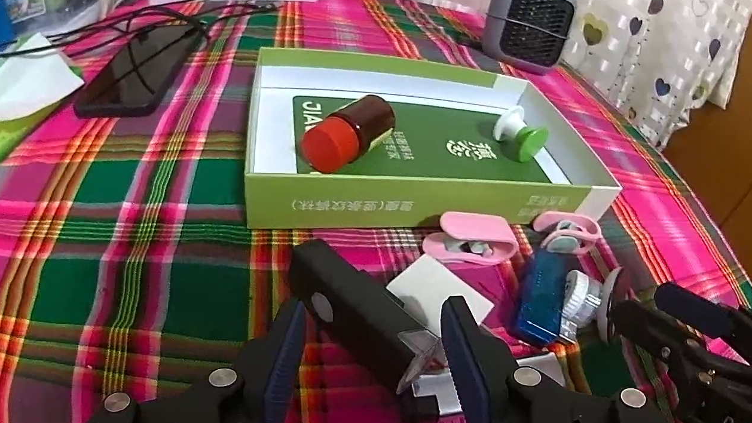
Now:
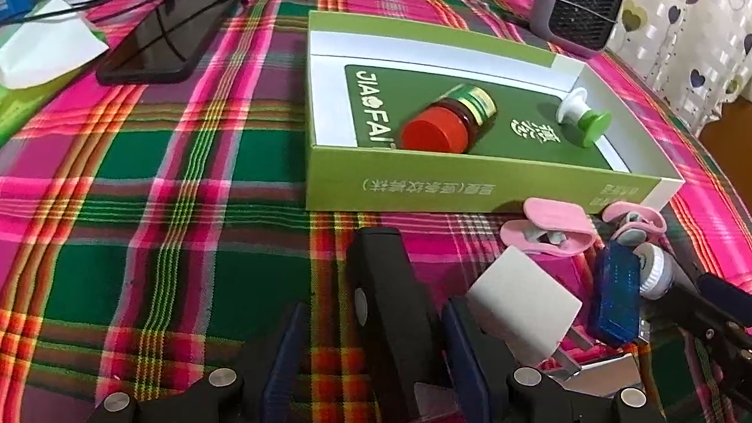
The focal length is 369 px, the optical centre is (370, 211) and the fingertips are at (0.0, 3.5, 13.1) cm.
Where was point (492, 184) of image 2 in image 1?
[411, 201]
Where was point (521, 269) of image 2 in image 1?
[431, 275]
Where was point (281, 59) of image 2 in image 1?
[237, 92]
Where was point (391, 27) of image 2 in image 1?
[337, 59]
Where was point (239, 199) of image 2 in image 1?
[193, 220]
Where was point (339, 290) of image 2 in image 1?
[273, 295]
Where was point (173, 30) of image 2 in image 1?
[144, 63]
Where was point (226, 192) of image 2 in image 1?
[182, 213]
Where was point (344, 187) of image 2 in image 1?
[277, 208]
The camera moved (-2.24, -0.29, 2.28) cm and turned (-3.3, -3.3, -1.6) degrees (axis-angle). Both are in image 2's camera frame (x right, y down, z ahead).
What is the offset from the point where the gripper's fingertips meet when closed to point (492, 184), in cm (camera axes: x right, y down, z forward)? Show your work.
Same point in image 1: (411, 201)
Lens distortion: too large to triangulate
Depth ≈ 15.3 cm
Right of the camera ≈ 5.3 cm
Down from the camera ≈ -1.1 cm
From the fingertips = (right, down, depth) - fingertips = (5.3, -1.1, 15.3) - (0.0, 3.5, 13.1) = (5.3, -4.6, 2.2) cm
Is that point where the fingertips would close? no
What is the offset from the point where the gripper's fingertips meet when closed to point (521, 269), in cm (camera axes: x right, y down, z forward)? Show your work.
Same point in image 1: (431, 275)
Lens distortion: too large to triangulate
Depth ≈ 13.0 cm
Right of the camera ≈ 5.7 cm
Down from the camera ≈ 2.2 cm
From the fingertips = (right, down, depth) - fingertips = (5.7, 2.2, 13.0) - (0.0, 3.5, 13.1) = (5.7, -1.3, -0.1) cm
Is that point where the fingertips would close? no
